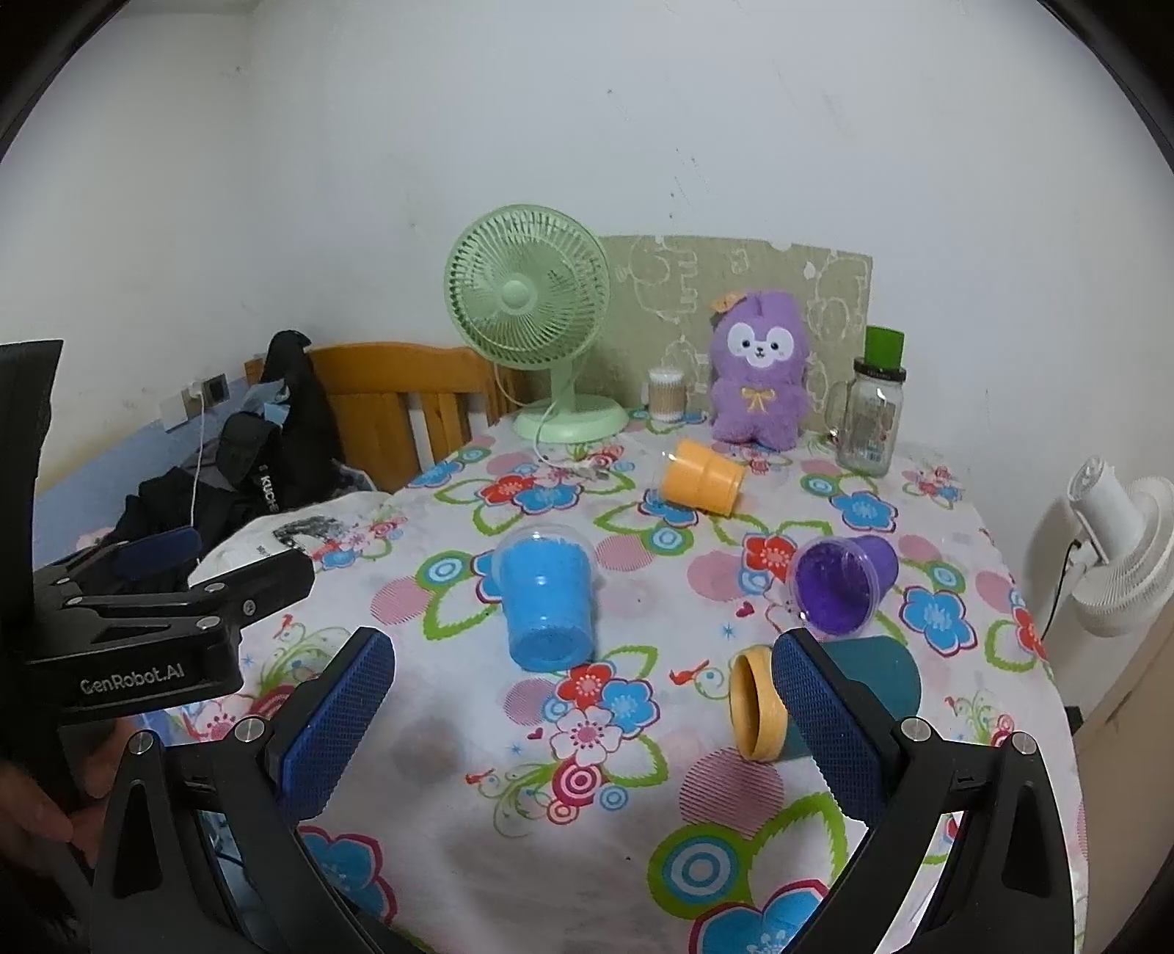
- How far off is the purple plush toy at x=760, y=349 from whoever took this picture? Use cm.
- ~54.5 cm
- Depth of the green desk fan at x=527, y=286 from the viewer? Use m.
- ~0.485 m
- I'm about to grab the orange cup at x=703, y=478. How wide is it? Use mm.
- ~75 mm
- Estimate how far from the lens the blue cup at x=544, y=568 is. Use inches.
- ~11.4 in
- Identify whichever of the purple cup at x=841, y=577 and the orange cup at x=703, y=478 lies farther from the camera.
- the orange cup
